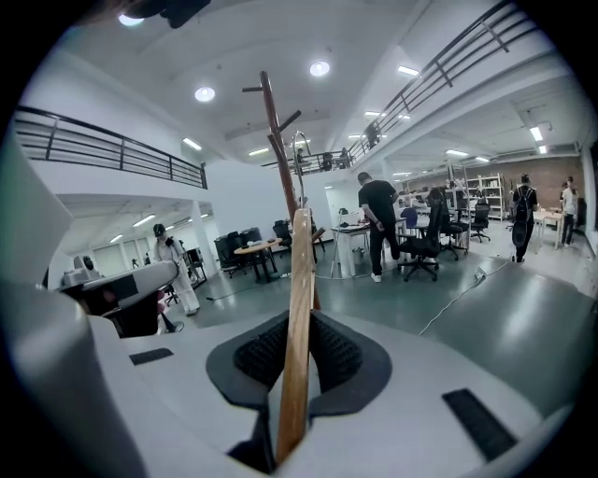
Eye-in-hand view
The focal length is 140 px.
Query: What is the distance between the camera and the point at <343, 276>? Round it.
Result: 100 inches
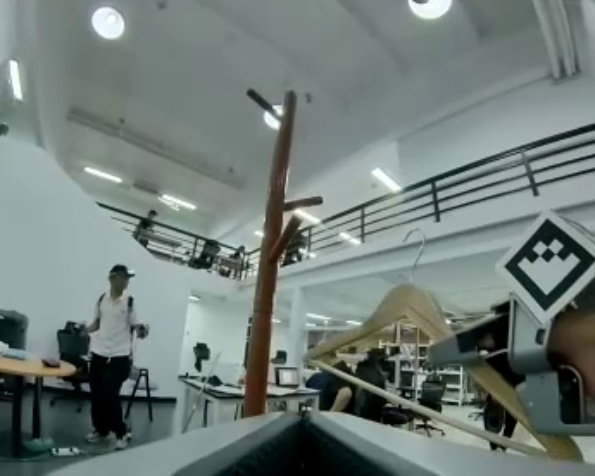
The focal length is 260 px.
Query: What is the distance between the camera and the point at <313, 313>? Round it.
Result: 206 inches
